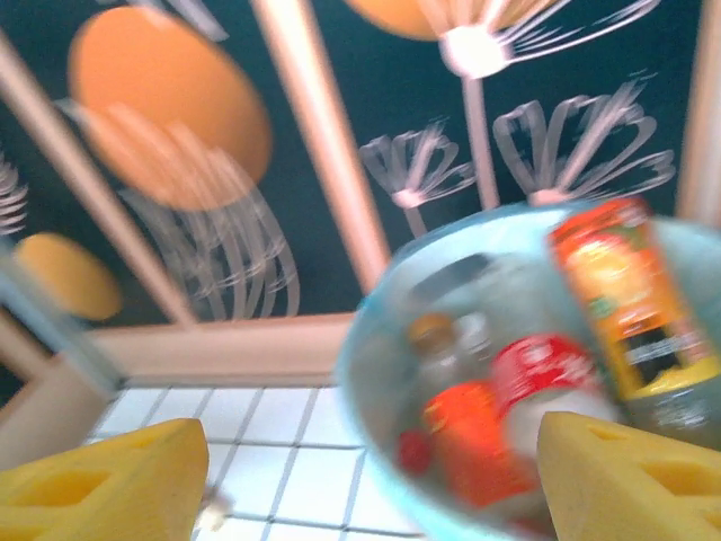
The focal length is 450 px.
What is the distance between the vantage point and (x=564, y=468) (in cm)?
8.1

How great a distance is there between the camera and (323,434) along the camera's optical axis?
2.032 ft

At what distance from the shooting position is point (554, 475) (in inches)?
3.37

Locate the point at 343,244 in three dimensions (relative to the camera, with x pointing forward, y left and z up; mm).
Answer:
(555, 21, 39)

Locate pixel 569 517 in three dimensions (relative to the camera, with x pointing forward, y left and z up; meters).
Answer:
(0.080, -0.038, -0.044)

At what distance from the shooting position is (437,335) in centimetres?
35.9

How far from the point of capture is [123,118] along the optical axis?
0.51 metres

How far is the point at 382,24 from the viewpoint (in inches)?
15.24

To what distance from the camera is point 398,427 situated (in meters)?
0.29

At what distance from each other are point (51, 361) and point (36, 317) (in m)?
0.09

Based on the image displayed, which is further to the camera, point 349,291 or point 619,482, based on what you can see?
point 349,291

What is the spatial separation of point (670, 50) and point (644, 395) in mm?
277

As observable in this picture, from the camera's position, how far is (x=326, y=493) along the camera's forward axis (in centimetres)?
55.0

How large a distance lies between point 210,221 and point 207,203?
0.03 metres

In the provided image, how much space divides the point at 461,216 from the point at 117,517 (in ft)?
1.53

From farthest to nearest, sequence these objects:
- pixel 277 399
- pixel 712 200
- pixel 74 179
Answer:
pixel 277 399 > pixel 74 179 > pixel 712 200

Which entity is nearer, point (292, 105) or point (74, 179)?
point (292, 105)

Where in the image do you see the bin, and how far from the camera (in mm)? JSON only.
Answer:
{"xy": [358, 373], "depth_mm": 296}
